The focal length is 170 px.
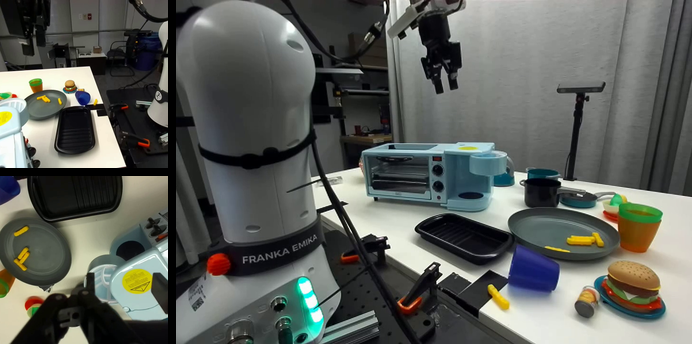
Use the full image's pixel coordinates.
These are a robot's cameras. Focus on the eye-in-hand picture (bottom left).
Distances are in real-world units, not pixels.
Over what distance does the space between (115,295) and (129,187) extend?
1.012 feet

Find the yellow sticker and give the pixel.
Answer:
(137, 281)

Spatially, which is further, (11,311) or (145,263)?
(11,311)

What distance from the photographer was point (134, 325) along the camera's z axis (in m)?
0.092

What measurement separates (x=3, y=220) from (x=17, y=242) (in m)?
0.082

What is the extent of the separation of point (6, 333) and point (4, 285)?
16.51 inches

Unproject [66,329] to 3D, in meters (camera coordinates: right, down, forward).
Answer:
(-0.012, 0.048, 0.120)

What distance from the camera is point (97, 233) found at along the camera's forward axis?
0.564 m

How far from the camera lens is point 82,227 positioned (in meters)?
0.561

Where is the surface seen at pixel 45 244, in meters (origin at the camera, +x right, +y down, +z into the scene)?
(-0.132, -0.054, 0.603)

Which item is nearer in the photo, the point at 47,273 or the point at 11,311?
the point at 47,273

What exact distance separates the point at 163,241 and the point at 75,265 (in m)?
0.366

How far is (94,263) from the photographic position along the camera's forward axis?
408 mm

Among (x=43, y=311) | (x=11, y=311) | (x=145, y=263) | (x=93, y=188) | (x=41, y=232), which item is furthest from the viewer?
(x=11, y=311)

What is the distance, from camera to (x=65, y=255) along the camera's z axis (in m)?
0.605

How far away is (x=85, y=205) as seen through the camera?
52.5cm

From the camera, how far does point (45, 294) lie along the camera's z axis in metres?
0.726

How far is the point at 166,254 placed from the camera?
13.31 inches
